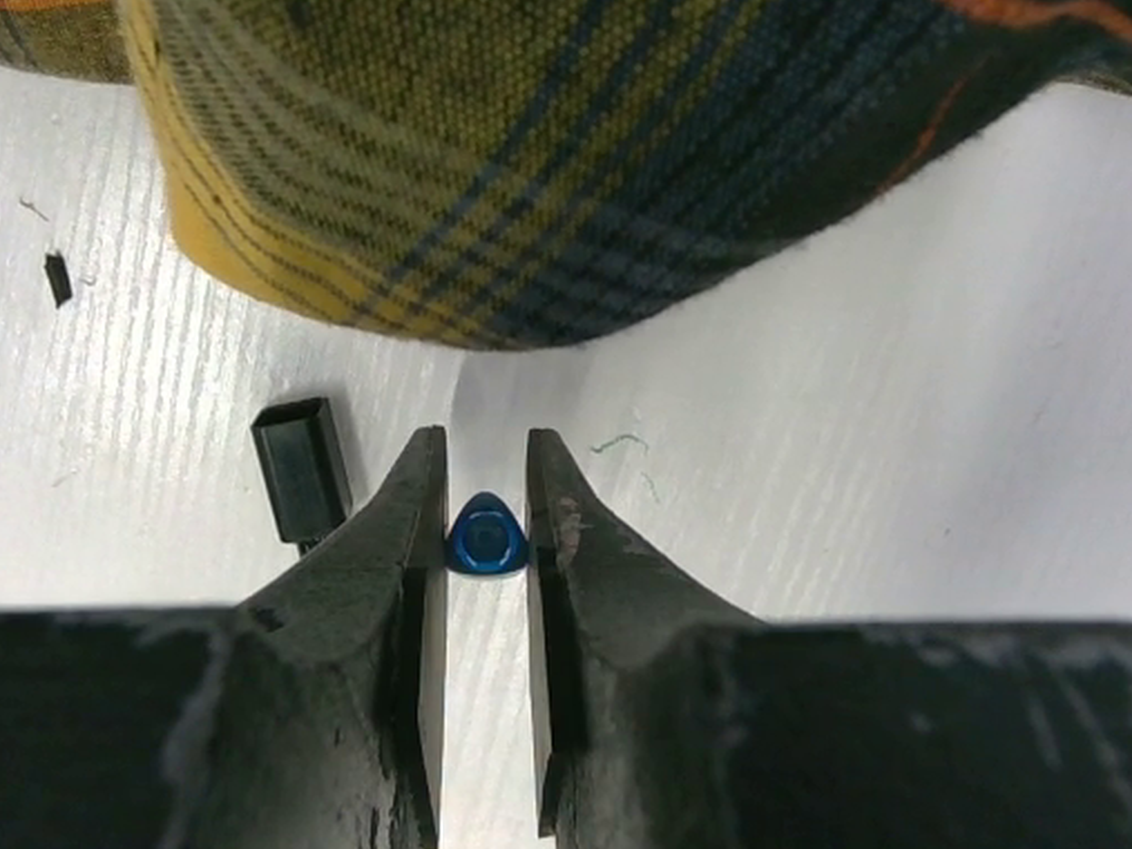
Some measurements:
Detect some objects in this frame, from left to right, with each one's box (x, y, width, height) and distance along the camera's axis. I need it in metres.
small black fragment: [45, 252, 29, 56]; 0.154 m
black rectangular block: [252, 398, 99, 154]; 0.155 m

